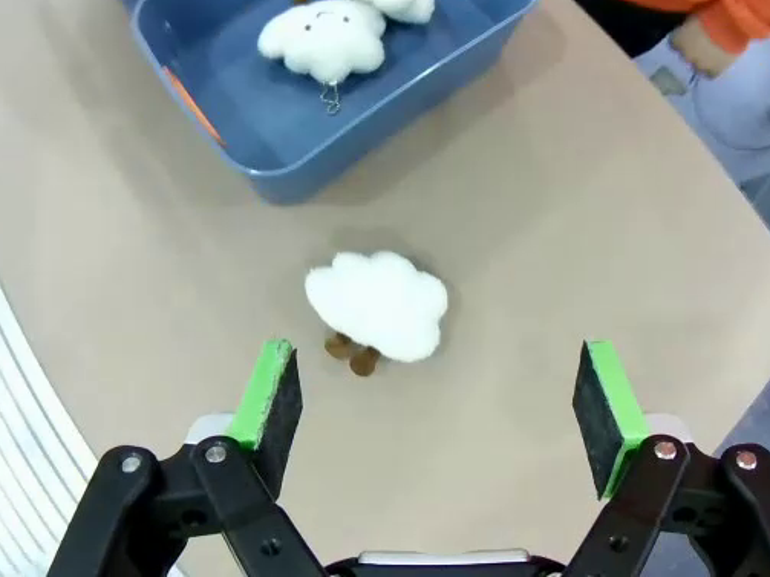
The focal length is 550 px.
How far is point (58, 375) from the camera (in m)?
0.378
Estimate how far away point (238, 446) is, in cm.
9.9
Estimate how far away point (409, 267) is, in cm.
39.7
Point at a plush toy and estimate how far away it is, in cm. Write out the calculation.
Pixel: (383, 308)
Opposite edges: (326, 322), (445, 287)
Size in pixels = √((445 - 326)² + (322 - 287)²) = 124 px
Actual size ≈ 8.9 cm
Depth = focal length · actual size / size in pixels = 550 · 8.9 / 124 = 39.5 cm
